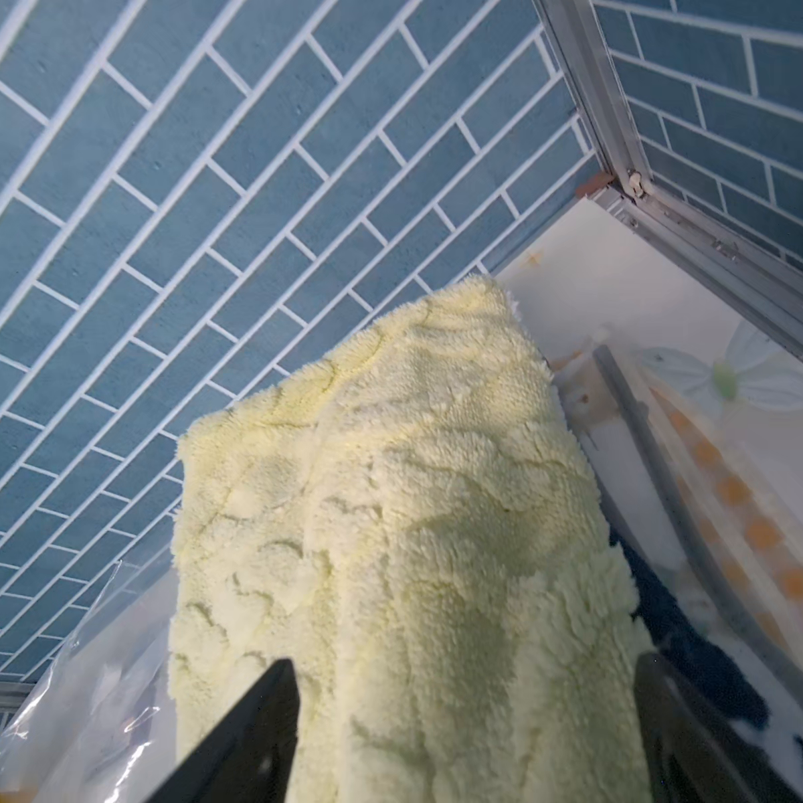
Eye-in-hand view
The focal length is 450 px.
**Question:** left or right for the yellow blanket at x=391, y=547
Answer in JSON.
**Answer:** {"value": "left"}

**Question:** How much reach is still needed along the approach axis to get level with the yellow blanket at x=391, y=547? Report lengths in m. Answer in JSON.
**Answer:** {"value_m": 0.066}

